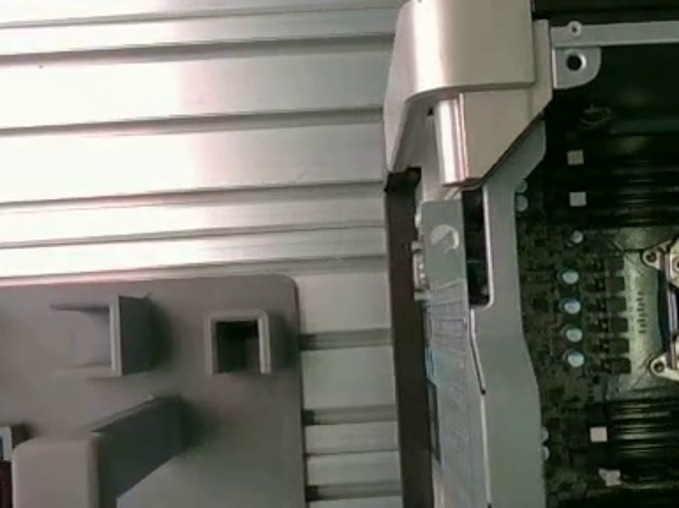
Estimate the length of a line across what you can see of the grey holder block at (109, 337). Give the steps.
True span: about 4.5 cm
Endpoints: (72, 342), (157, 332)
Apparent span = sqrt((157 - 72)^2 + (342 - 332)^2) = 86 px
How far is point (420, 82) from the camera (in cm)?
20.9
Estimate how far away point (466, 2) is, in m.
0.204
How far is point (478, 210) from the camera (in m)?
0.219
